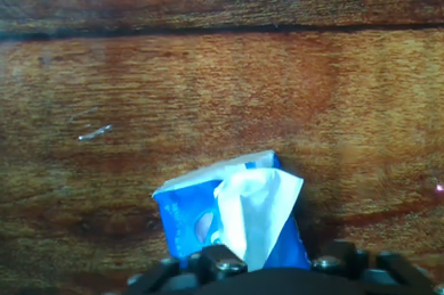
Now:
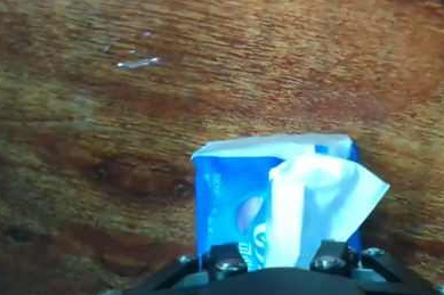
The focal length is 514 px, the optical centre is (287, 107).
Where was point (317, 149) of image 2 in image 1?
[247, 166]
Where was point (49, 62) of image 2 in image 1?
[23, 149]
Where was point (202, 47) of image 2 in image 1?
[143, 108]
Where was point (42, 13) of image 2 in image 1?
[9, 111]
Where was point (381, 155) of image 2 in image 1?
[301, 159]
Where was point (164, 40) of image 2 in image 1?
[112, 110]
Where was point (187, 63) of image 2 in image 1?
[135, 123]
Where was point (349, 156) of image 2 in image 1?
[273, 165]
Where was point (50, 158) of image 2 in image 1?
[41, 226]
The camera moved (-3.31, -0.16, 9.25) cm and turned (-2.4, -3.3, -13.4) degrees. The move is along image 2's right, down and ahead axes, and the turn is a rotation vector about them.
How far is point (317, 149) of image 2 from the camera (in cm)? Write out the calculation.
Same point in image 1: (247, 166)
Lens distortion: small
With the camera's turn undone = (247, 166) rotated by (2.4, 3.3, 13.4) degrees = (267, 137)
Parallax in x = 267 − 317 = -50 px
Pixels from centre = 267 − 287 = -20 px
Depth = (focal length × move right − pixels from centre × move ahead) ÷ parallax = (514 × (-3.31) − (-20) × 9.25) ÷ (-50) = (-1701.34 − (-185)) ÷ (-50) = -1516.34 ÷ (-50) = 30.3 cm
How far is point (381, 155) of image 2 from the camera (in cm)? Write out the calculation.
Same point in image 1: (301, 159)
Lens distortion: small
With the camera's turn undone = (301, 159) rotated by (2.4, 3.3, 13.4) degrees = (320, 143)
Parallax in x = 320 − 381 = -61 px
Pixels from centre = 320 − 287 = 33 px
Depth = (focal length × move right − pixels from centre × move ahead) ÷ parallax = (514 × (-3.31) − 33 × 9.25) ÷ (-61) = (-1701.34 − 305.25) ÷ (-61) = -2006.59 ÷ (-61) = 32.9 cm
